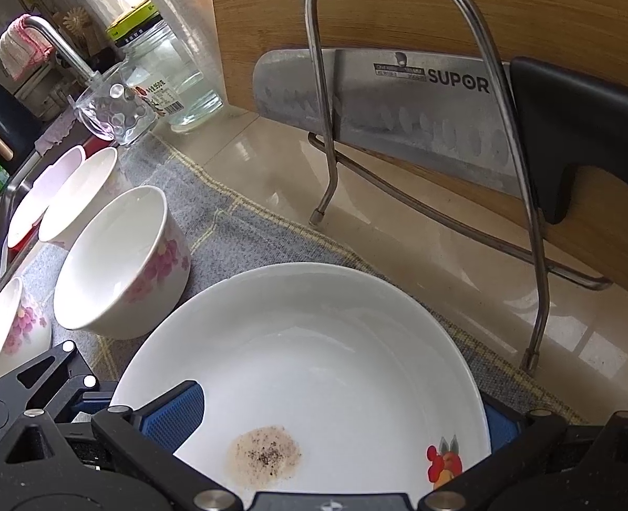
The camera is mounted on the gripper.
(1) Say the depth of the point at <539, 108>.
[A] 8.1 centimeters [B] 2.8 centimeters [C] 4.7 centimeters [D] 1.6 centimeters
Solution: A
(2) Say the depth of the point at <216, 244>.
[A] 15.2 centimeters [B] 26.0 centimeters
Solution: B
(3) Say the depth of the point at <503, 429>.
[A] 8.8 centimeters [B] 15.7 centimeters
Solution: A
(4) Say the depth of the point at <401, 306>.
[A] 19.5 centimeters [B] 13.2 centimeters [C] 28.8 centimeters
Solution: B
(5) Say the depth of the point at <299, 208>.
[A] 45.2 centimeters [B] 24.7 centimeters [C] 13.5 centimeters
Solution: B
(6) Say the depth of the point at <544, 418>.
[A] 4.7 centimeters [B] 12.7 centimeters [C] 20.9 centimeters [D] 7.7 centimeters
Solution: D
